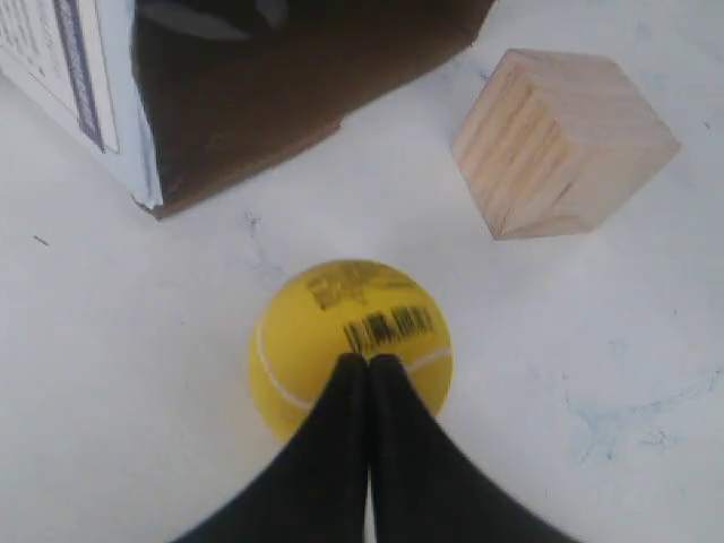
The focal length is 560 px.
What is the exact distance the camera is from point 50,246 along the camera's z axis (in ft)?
0.623

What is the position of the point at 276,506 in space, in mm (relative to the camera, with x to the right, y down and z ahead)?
(-10, 30, 66)

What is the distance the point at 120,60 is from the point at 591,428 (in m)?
0.199

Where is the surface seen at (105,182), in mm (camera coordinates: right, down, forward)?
(-96, -24, 212)

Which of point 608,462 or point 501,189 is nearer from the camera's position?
point 608,462

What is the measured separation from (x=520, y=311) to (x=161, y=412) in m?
0.144

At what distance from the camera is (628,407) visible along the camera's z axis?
0.220m

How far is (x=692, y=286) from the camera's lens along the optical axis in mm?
275

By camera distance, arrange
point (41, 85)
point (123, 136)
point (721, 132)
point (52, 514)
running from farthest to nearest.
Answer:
point (721, 132)
point (41, 85)
point (123, 136)
point (52, 514)

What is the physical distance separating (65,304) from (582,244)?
221 mm

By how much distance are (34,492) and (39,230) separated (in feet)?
0.285

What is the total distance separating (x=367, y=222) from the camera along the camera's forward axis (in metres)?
0.237

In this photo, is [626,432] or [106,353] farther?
[626,432]

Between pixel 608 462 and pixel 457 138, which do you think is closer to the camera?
pixel 608 462

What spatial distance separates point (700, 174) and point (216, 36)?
291mm

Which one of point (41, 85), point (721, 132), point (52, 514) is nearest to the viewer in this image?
point (52, 514)

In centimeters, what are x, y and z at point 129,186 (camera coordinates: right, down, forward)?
(-8.0, -2.1, 19.5)

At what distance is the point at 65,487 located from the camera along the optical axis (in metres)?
0.149

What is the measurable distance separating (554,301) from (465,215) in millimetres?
54

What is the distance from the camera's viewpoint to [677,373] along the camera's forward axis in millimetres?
239

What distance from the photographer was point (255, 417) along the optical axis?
17.4cm

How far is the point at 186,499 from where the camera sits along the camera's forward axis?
0.511 feet

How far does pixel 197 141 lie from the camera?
9.06 inches
